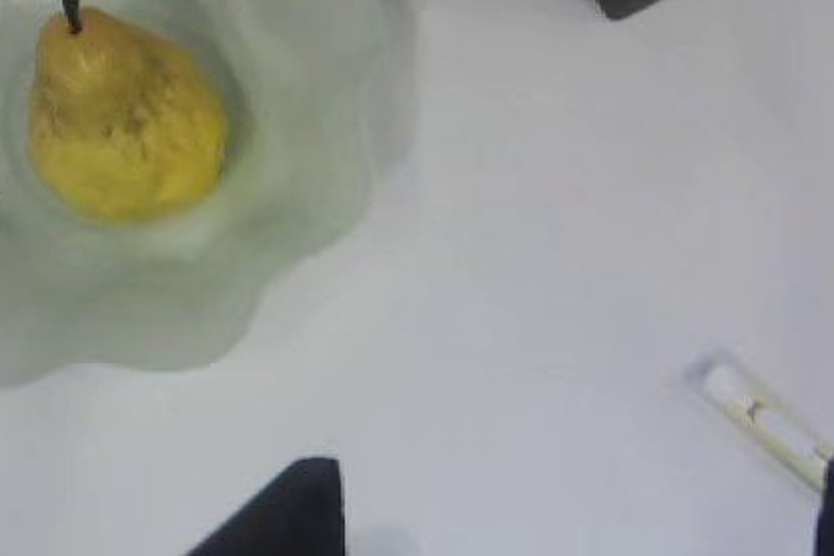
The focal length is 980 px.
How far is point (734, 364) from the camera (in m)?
0.414
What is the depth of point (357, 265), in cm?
40.4
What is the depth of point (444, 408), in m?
0.400
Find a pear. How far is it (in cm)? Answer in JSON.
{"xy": [129, 127], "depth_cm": 33.9}
